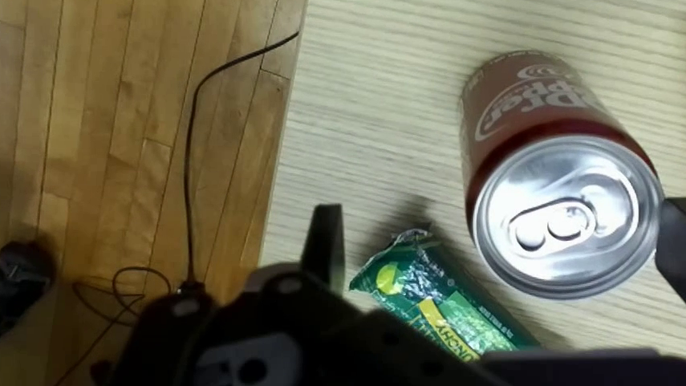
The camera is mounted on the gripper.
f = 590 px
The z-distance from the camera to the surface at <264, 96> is 42.1 inches.
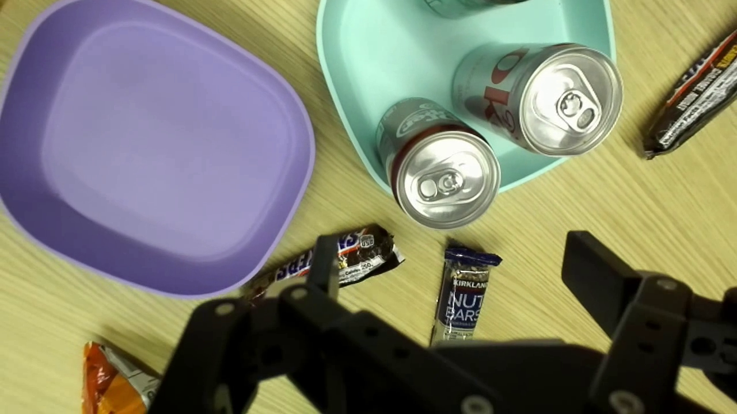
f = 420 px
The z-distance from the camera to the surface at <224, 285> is 12.1 inches.
